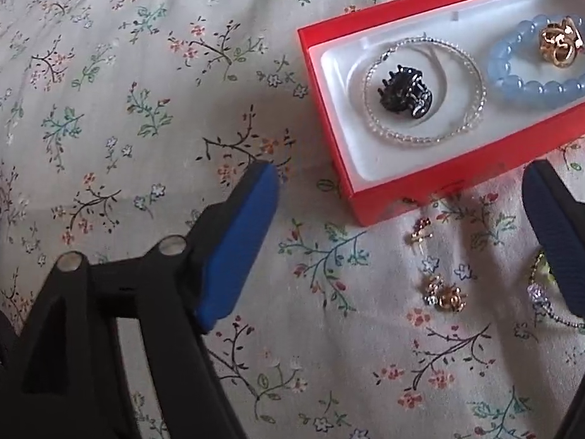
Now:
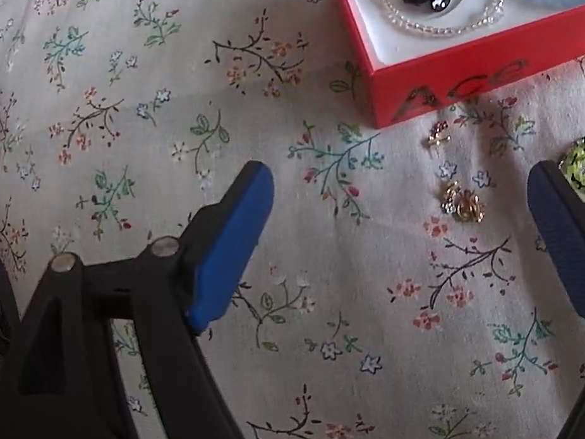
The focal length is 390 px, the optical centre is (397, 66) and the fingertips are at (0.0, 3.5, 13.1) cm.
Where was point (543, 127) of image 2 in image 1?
[524, 221]
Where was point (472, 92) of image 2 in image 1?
[454, 191]
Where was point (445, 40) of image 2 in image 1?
[425, 149]
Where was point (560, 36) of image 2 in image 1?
[541, 135]
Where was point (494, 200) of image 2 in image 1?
[475, 292]
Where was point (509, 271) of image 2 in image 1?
[489, 355]
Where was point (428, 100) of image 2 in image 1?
[410, 201]
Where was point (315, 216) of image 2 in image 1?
[305, 307]
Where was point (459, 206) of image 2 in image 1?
[441, 298]
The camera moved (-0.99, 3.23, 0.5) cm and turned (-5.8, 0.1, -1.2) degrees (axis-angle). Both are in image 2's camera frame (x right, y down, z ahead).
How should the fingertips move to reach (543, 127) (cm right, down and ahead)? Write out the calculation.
Match in image 1: (524, 221)
Lens distortion: too large to triangulate
Depth by eye: about 18.7 cm
Right of the camera: about 7.4 cm
Down from the camera: about 3.1 cm
From the fingertips = (right, down, depth) - fingertips = (7.4, 3.1, 18.7) - (0.0, 3.5, 13.1) = (7.4, -0.4, 5.6) cm
Would the fingertips close on that exact spot? no
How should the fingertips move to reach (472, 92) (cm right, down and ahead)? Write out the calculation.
Match in image 1: (454, 191)
Lens distortion: too large to triangulate
Depth by eye: about 19.2 cm
Right of the camera = (x - centre x) * depth / focal length = (472 - 397) * 19.2 / 390 = 3.7 cm
Down from the camera = (y - centre y) * depth / focal length = (92 - 66) * 19.2 / 390 = 1.3 cm
From the fingertips = (right, down, depth) - fingertips = (3.7, 1.3, 19.2) - (0.0, 3.5, 13.1) = (3.7, -2.2, 6.1) cm
Would the fingertips close on that exact spot? no
